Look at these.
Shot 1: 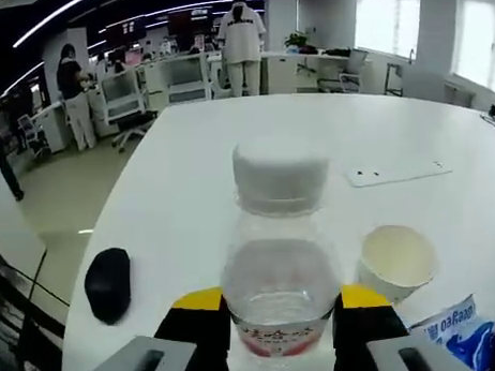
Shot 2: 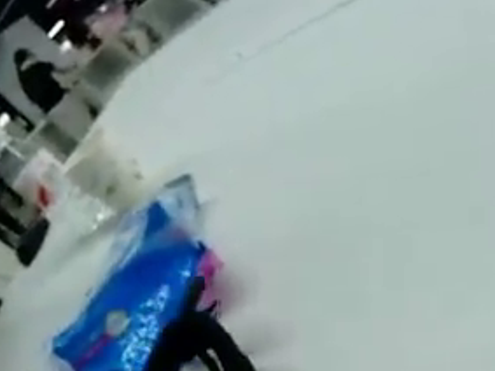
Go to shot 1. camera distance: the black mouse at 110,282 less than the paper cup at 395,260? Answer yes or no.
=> No.
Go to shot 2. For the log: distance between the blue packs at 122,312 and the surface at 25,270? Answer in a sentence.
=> Going straight from the blue packs at 122,312 to the surface at 25,270 covers 43.4 cm.
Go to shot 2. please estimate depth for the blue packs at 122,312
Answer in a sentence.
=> Along the camera's viewing axis, the blue packs at 122,312 are 22.1 cm out.
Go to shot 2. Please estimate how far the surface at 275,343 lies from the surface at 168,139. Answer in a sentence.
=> In the real scene, the surface at 275,343 and the surface at 168,139 are separated by 33.3 cm, point to point.
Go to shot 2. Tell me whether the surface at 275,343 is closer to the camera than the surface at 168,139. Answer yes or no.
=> Yes.
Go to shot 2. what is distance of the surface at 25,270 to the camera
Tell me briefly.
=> The depth of the surface at 25,270 is 53.5 cm.
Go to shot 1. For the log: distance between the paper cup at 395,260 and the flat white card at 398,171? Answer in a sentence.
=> A straight line from the paper cup at 395,260 to the flat white card at 398,171 would be 29.4 cm long.
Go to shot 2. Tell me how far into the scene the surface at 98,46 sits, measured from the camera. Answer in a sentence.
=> The camera sees the surface at 98,46 at a depth of 251.8 cm.
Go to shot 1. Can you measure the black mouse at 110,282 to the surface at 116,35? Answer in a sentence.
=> The vector from the black mouse at 110,282 to the surface at 116,35 has a length of 330.7 cm.
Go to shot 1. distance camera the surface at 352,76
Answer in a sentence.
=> From the lens, the surface at 352,76 is about 249.9 cm away.
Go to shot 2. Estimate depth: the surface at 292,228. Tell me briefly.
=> The depth of the surface at 292,228 is 21.4 cm.
